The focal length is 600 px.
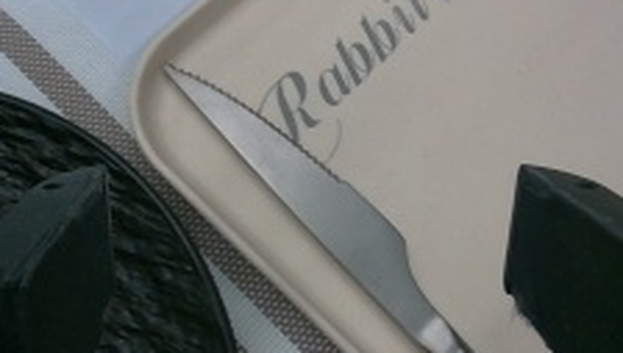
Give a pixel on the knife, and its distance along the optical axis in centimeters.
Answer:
(326, 207), 19.7 centimeters

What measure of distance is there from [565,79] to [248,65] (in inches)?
4.50

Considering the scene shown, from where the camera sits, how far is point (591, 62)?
0.747 ft

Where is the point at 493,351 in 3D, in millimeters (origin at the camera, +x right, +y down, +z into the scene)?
(56, 54, 193)

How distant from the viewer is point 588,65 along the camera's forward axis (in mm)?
227

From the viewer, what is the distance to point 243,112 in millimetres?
202

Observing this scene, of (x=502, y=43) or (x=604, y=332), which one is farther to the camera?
(x=502, y=43)

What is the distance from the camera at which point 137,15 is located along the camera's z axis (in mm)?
213

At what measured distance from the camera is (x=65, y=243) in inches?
3.17

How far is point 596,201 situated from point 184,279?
0.376 feet

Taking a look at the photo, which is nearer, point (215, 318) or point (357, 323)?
point (215, 318)

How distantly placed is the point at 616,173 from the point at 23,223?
0.198 metres

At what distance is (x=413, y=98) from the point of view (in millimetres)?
214

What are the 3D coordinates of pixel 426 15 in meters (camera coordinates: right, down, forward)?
(0.042, -0.060, 0.224)

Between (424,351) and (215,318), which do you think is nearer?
(215,318)

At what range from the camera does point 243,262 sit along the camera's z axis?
194mm

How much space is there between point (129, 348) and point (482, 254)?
0.376 feet

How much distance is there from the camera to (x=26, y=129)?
0.174 m
